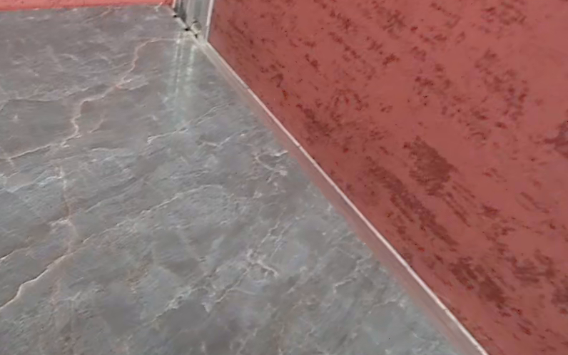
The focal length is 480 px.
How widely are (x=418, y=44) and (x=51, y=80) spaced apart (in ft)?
0.916

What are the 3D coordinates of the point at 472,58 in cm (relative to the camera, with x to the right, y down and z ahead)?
(12.1, -7.3, 32.0)

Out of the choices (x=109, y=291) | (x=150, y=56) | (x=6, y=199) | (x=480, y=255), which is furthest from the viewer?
(x=150, y=56)

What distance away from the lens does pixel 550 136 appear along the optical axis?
294 mm

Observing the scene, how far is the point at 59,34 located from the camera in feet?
1.337

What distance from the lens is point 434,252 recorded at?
0.376m

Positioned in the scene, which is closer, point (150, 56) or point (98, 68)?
point (98, 68)

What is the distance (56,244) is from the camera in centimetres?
26.2

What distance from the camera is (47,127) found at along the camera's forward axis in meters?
0.325

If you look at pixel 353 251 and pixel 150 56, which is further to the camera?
pixel 150 56

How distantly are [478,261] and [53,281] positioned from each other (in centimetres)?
27.5

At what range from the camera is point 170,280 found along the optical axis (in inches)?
10.55

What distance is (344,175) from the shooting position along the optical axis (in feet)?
1.426

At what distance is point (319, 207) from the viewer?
345 mm

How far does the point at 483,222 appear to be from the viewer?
13.30 inches

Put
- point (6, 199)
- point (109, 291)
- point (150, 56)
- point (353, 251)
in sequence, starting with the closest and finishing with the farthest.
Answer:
point (109, 291)
point (6, 199)
point (353, 251)
point (150, 56)

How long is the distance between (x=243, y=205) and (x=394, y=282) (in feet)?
0.351

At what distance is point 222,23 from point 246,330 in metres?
0.374

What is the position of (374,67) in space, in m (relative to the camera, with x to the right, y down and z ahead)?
(0.070, -0.082, 0.384)

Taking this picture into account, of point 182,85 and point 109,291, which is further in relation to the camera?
point 182,85

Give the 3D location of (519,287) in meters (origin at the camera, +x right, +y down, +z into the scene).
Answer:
(0.151, 0.066, 0.329)

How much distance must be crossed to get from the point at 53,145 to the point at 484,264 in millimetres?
304

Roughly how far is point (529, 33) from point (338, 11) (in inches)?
6.12
